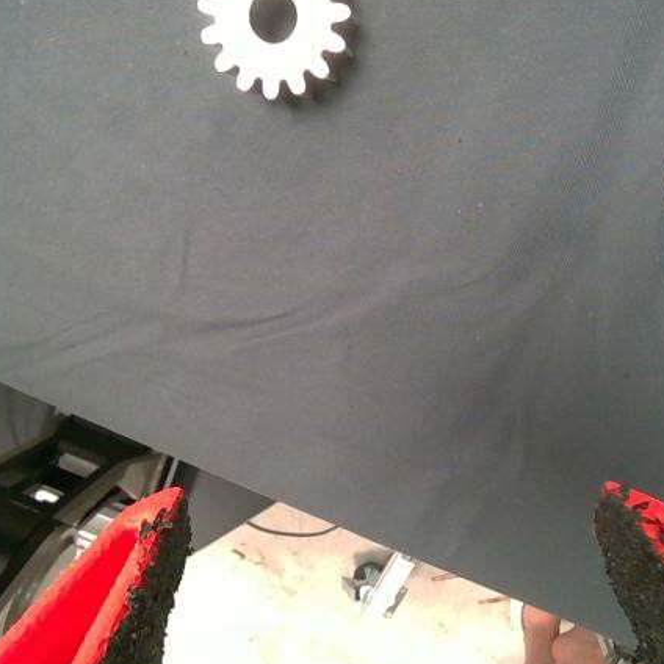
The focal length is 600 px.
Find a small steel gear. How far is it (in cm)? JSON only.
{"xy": [281, 61], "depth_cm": 20.5}
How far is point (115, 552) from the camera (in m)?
0.08
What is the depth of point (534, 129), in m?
0.22
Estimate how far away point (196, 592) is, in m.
1.50
